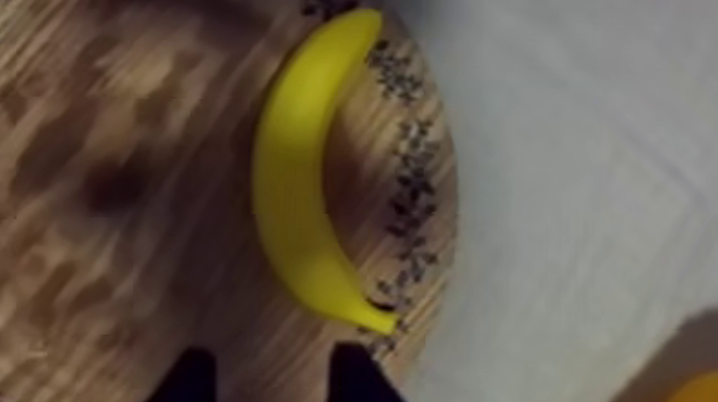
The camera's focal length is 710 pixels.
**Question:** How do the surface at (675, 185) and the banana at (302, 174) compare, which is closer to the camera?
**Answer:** banana at (302, 174)

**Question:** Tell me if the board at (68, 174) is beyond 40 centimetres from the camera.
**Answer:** no

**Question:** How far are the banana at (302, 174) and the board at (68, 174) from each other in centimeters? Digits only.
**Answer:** 11.8

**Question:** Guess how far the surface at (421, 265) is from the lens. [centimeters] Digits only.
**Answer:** 33.5

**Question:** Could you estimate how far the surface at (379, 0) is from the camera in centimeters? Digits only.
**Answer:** 32.8

